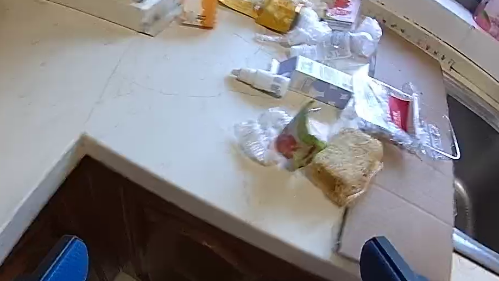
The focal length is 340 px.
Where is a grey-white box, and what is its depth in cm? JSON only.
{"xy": [322, 80], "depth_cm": 41.3}
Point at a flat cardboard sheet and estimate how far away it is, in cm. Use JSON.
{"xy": [401, 213], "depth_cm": 34.4}
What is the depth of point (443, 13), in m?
0.552
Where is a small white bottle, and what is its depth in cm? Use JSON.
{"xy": [260, 80], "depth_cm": 41.1}
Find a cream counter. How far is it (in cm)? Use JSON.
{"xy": [16, 82], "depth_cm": 36.3}
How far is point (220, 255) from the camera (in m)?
0.431
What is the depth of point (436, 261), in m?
0.314
